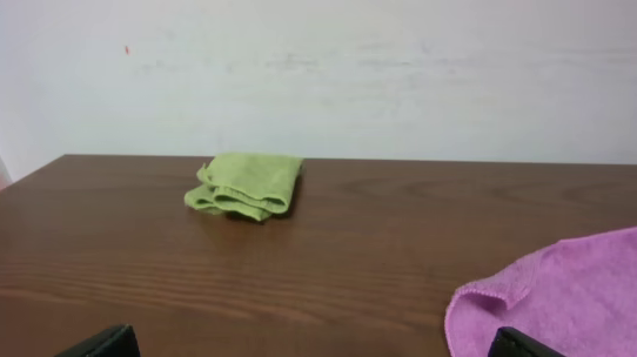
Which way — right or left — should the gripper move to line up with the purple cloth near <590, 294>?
right

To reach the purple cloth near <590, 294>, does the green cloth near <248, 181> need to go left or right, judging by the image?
right

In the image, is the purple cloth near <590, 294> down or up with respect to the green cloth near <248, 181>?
down

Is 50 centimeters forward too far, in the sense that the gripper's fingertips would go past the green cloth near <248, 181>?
yep

